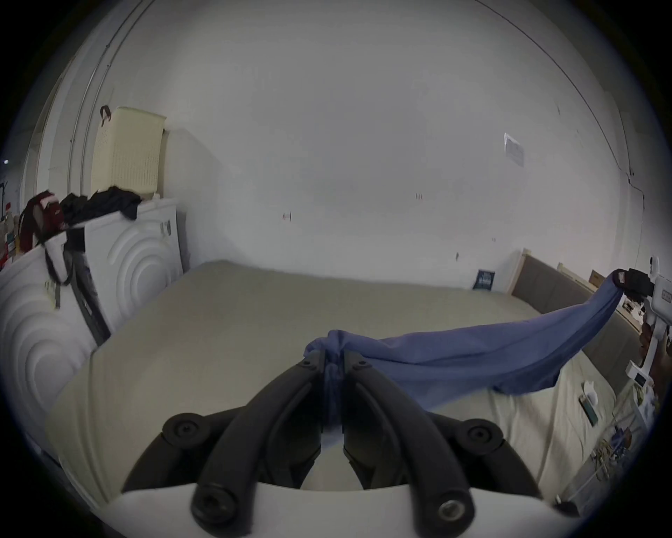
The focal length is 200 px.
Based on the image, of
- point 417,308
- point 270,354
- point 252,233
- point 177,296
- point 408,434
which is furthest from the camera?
point 252,233

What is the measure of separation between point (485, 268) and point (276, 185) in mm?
1346

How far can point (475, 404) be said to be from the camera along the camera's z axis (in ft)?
1.16

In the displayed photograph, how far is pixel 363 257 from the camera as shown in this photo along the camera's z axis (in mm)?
1024

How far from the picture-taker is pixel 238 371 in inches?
15.60

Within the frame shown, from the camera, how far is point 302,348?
507 millimetres

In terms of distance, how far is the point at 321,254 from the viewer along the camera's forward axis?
3.323 feet

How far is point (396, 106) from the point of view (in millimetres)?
728

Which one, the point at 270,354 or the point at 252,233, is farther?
the point at 252,233

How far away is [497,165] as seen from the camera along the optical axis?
81.9 centimetres

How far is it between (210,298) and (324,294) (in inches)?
17.62

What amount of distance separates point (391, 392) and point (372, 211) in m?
0.94

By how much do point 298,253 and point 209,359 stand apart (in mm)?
694

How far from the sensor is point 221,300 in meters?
0.63

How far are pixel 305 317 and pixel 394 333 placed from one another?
0.30 meters

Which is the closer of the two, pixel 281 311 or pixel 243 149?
pixel 281 311

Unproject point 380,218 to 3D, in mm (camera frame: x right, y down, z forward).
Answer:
(218, -257, 949)

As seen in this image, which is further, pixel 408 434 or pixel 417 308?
pixel 417 308

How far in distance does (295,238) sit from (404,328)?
0.66 meters

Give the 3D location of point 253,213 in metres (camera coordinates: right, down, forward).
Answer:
(-0.418, -0.286, 0.927)

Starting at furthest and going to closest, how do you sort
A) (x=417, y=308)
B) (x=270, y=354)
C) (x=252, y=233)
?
(x=252, y=233), (x=417, y=308), (x=270, y=354)

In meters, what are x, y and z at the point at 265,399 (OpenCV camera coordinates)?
(-0.027, 0.049, 0.062)

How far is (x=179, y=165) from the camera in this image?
793 millimetres
